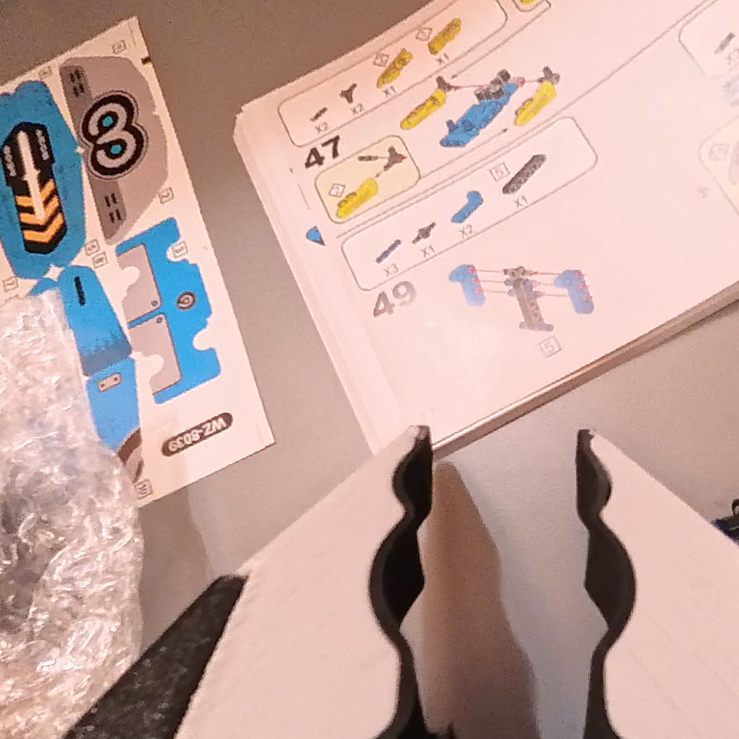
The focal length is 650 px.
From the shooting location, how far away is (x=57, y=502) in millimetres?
159

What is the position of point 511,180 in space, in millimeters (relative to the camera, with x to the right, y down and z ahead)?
(40, -48, 183)

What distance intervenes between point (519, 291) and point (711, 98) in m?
0.07

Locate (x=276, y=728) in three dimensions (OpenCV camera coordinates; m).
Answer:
(-0.010, 0.039, 0.069)

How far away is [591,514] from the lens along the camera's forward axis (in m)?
0.12

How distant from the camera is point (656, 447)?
14.2 centimetres

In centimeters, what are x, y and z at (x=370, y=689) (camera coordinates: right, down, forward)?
(0.0, 3.7, 7.2)

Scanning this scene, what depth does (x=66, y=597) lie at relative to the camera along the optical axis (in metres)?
0.15

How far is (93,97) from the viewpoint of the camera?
260mm

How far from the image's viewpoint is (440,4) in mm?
217

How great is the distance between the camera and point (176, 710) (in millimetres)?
74

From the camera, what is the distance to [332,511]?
0.11 m

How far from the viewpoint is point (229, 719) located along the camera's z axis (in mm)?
71
